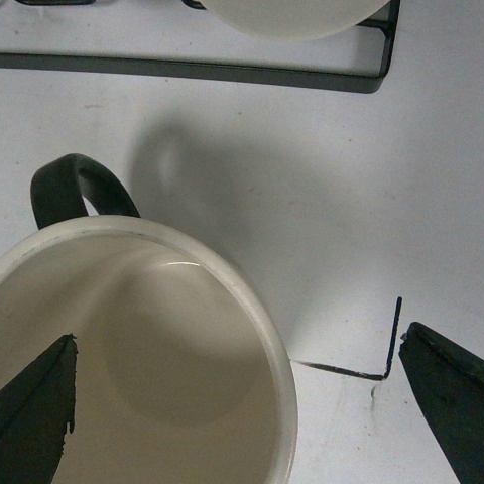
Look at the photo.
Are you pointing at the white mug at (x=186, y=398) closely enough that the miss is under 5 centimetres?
No
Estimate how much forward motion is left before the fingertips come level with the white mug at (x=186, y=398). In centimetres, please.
4.5 centimetres
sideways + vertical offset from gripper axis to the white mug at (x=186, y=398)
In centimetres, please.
1.0 centimetres left, 7.8 centimetres down
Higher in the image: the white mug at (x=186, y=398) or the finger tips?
The finger tips
